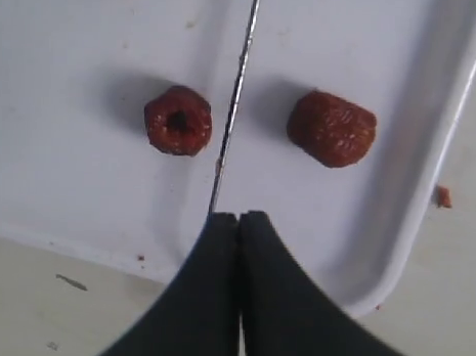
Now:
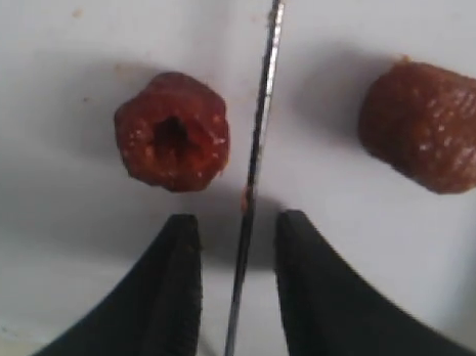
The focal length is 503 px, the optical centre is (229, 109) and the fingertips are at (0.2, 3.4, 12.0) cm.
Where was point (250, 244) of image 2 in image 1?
[219, 193]
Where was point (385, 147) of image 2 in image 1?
[301, 139]
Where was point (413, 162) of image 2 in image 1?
[313, 146]
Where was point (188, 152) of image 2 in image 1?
[187, 132]
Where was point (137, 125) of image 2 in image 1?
[159, 113]
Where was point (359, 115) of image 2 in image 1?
[288, 119]
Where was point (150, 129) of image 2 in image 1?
[166, 117]
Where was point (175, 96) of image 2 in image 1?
[183, 99]
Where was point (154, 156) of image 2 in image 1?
[166, 132]
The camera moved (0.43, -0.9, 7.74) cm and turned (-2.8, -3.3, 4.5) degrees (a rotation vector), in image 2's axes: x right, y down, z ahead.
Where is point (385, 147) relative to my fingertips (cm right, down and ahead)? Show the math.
In image 1: (301, 139)
Lens distortion: small
Without the rotation = (301, 139) rotated by (2.8, 3.3, -4.5) degrees = (332, 108)
Shift in x = 332 - 385 = -53 px
Pixels from centre = 332 - 229 = 103 px
Depth = (focal length * move right - pixels from centre * move ahead) / shift = (503 * 0.43 - 103 * 7.74) / (-53) = (216.29 - 797.22) / (-53) = -580.93 / (-53) = 11.0 cm
Right of the camera = (x - centre x) * depth / focal length = (385 - 229) * 11.0 / 503 = 3.4 cm
Down from the camera = (y - centre y) * depth / focal length = (147 - 109) * 11.0 / 503 = 0.8 cm
From the fingertips = (right, down, depth) - fingertips = (3.4, 0.8, 11.0) - (0.2, 3.4, 12.0) = (3.2, -2.6, -1.0) cm
If I closed now, would that point be between the fingertips? no
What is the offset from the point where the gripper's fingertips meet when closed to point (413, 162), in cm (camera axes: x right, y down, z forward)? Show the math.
In image 1: (313, 146)
Lens distortion: small
Without the rotation = (313, 146) rotated by (2.8, 3.3, -4.5) degrees = (345, 114)
Shift in x = 345 - 413 = -68 px
Pixels from centre = 345 - 229 = 116 px
Depth = (focal length * move right - pixels from centre * move ahead) / shift = (503 * 0.43 - 116 * 7.74) / (-68) = (216.29 - 897.84) / (-68) = -681.55 / (-68) = 10.0 cm
Right of the camera = (x - centre x) * depth / focal length = (413 - 229) * 10.0 / 503 = 3.7 cm
Down from the camera = (y - centre y) * depth / focal length = (162 - 109) * 10.0 / 503 = 1.1 cm
From the fingertips = (right, down, depth) - fingertips = (3.7, 1.1, 10.0) - (0.2, 3.4, 12.0) = (3.5, -2.3, -2.0) cm
If I closed now, would that point be between the fingertips? no
